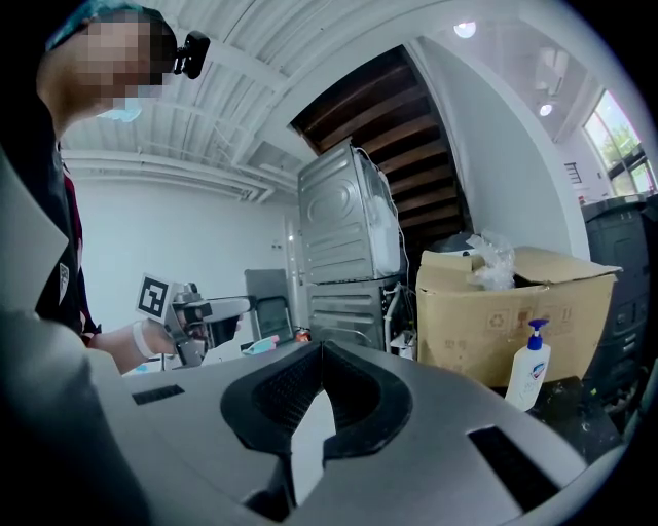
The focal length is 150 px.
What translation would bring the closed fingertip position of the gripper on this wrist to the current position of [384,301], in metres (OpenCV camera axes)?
(0.270, 0.138, 0.601)

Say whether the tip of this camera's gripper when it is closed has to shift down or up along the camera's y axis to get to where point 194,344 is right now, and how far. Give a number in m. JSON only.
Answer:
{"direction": "down", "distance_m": 0.088}

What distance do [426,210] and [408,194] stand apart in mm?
384

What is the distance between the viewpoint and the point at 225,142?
141.6cm

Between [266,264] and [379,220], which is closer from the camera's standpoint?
[379,220]

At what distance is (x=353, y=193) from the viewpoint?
0.795 metres

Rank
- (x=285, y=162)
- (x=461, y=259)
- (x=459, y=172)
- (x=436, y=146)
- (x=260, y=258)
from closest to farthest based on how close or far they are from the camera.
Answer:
(x=461, y=259) < (x=436, y=146) < (x=459, y=172) < (x=285, y=162) < (x=260, y=258)

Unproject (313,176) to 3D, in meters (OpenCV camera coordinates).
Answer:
(-0.110, -0.588, 0.984)

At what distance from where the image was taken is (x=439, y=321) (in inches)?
12.58

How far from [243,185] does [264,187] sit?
30.8 centimetres

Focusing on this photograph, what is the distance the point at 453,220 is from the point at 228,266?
3283 millimetres

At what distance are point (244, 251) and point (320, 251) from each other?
1.710 meters

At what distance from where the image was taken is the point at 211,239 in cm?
181.9

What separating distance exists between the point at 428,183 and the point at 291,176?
174.7 cm

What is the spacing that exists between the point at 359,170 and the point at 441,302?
2.594 ft

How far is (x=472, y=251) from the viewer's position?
87.3 centimetres

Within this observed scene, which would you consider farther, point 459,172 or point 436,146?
point 459,172

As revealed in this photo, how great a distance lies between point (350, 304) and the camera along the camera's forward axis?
80.9cm

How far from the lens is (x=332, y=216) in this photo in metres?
0.882

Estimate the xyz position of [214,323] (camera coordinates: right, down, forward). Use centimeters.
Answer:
(-20.3, 10.9, 22.8)

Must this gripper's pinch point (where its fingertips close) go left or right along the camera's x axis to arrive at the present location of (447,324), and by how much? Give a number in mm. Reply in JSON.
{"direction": "right", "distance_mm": 292}

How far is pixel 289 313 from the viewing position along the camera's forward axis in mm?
2297

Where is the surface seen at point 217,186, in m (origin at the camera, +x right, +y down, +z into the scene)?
(-1.602, -1.083, 1.820)

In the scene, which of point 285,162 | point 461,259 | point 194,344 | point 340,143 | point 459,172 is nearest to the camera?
point 194,344

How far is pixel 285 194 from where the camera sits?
8.995 feet

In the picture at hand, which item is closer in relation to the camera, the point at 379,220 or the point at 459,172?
the point at 379,220

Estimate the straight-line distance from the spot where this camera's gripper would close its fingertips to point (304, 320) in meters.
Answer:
2.729
